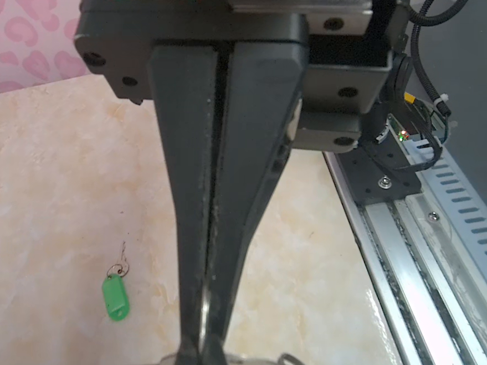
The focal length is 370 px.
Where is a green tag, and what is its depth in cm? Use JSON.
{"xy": [117, 306], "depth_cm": 38.0}
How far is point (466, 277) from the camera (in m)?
0.334
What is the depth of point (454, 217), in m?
0.372
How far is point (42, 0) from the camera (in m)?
0.674
